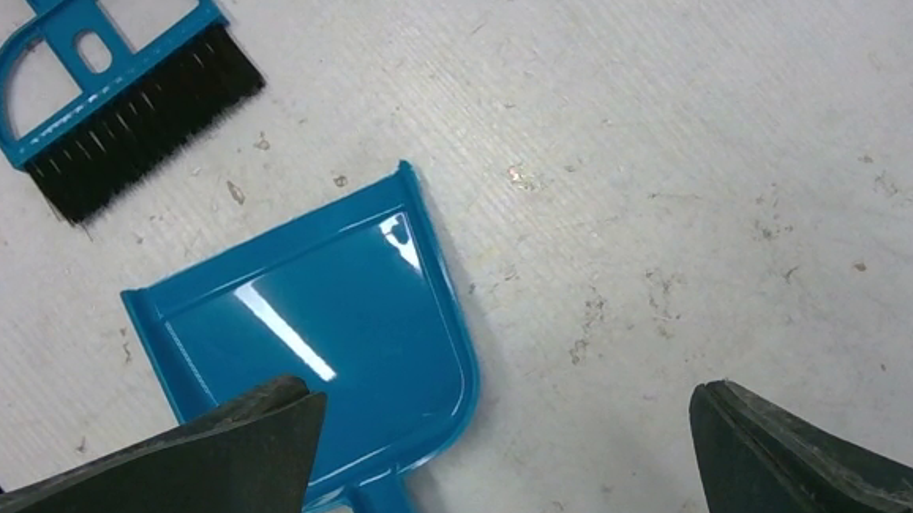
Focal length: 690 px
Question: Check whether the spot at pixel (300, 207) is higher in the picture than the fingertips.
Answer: Yes.

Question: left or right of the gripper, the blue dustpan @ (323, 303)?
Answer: Left, that's it.

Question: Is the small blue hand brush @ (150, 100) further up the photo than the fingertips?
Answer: Yes.

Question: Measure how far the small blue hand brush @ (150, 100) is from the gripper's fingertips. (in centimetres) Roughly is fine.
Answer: Approximately 23 cm.

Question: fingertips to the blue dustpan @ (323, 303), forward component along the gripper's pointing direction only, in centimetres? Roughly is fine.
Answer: Around 10 cm to go.

